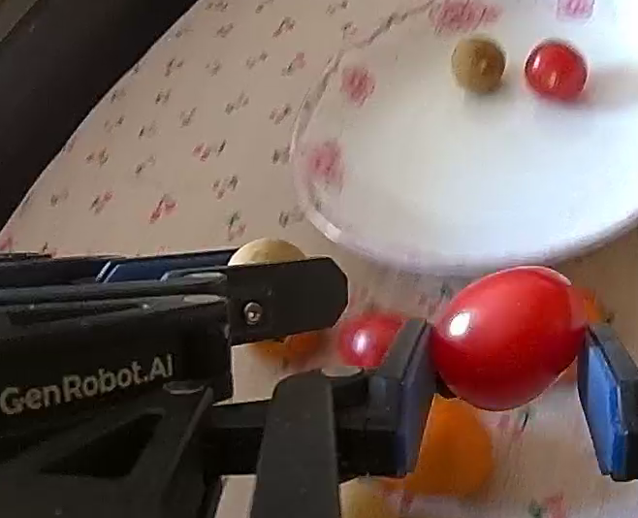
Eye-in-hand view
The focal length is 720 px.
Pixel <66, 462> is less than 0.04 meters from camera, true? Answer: Nope
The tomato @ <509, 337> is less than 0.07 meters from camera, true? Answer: Nope
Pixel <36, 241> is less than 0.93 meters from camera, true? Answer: Yep
